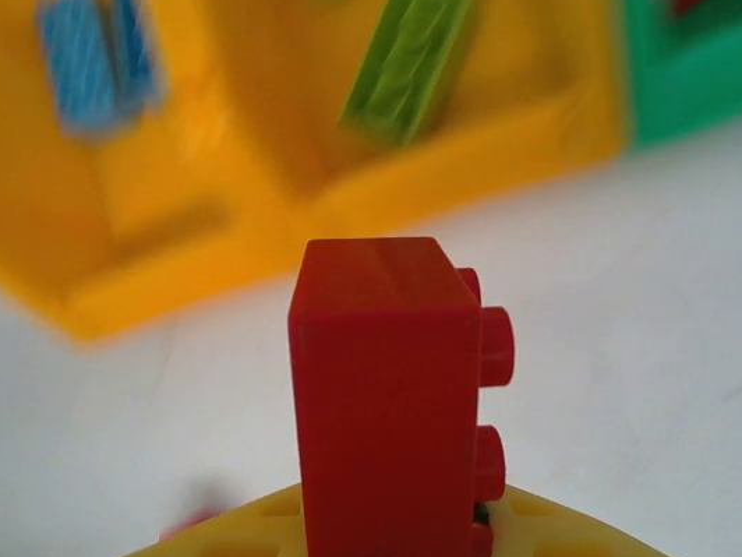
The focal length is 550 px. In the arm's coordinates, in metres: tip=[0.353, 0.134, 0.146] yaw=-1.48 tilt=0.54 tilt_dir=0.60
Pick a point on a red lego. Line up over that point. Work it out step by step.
Red lego: pixel (385, 429)
Going straight down, the gripper lands at: (493, 401)
Error right in the picture ≈ 0.008 m, ignoring height (the point only appears left of the landing spot because of the viewpoint)
Error up in the picture ≈ 0.021 m, ignoring height (the point only appears below the landing spot because of the viewpoint)
Picture right, in the arm's axes = (cos(yaw), sin(yaw)) = (cos(-1.48), sin(-1.48)) = (0.091, -0.996)
Picture up, in the arm's axes = (-sin(yaw), cos(yaw)) = (0.996, 0.091)
Move = error right × picture right + error up × picture up = 0.008 × (0.091, -0.996) + 0.021 × (0.996, 0.091) = (0.022, -0.006) m
Goal = tip + move = (0.353, 0.134) + (0.022, -0.006) = (0.375, 0.128) m
Length of the move = √(0.022² + (-0.006)²) = 0.023 m
Already lined up (within 0.02 m)? 0.023 ≥ 0.02, so no
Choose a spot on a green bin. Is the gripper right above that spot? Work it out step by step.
Green bin: pixel (732, 66)
Going straight down, the gripper lands at: (493, 401)
Error right in the picture ≈ 0.074 m
Error up in the picture ≈ 0.108 m
Picture right, in the arm's axes = (cos(yaw), sin(yaw)) = (cos(-1.48), sin(-1.48)) = (0.091, -0.996)
Picture up, in the arm's axes = (-sin(yaw), cos(yaw)) = (0.996, 0.091)
Move = error right × picture right + error up × picture up = 0.074 × (0.091, -0.996) + 0.108 × (0.996, 0.091) = (0.114, -0.064) m
Goal = tip + move = (0.353, 0.134) + (0.114, -0.064) = (0.467, 0.070) m
Length of the move = √(0.114² + (-0.064)²) = 0.131 m
Lined up (within 0.02 m)? 0.131 ≥ 0.02, so no
